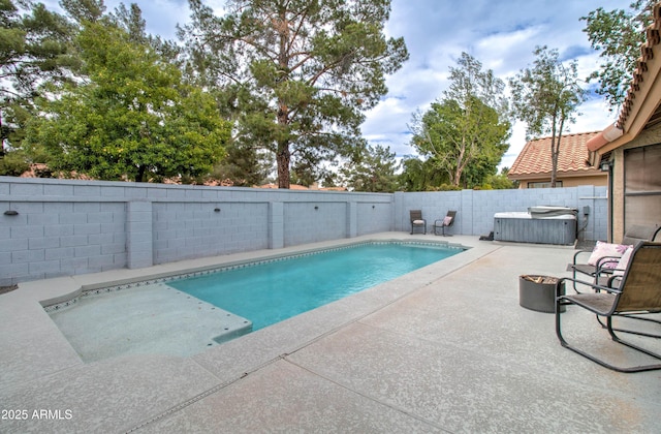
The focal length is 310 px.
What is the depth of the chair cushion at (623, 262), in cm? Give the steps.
Edges: (632, 246), (616, 275)
Real span ≈ 34.9 cm
Span in the image = √((632 - 616)² + (275 - 246)²) = 33 px
Depth = focal length · real span / span in the image = 310 · 34.9 / 33 = 327.8 cm
